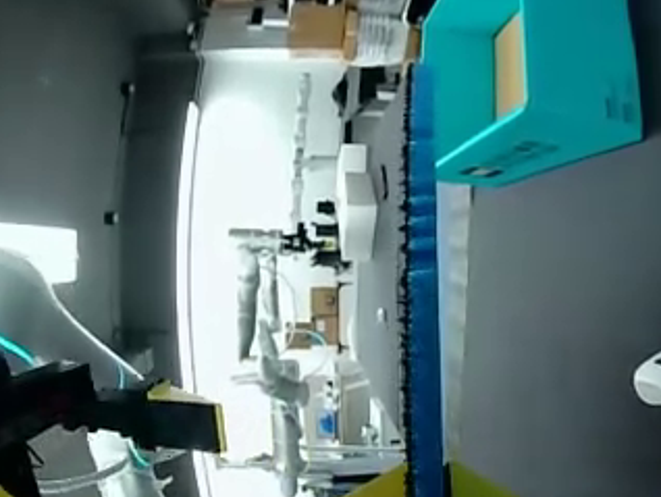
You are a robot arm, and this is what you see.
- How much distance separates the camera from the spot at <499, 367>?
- 65.7 cm
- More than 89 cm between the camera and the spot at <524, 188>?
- nope
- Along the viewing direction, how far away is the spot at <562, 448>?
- 45.0 cm
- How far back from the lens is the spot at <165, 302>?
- 461.4 cm
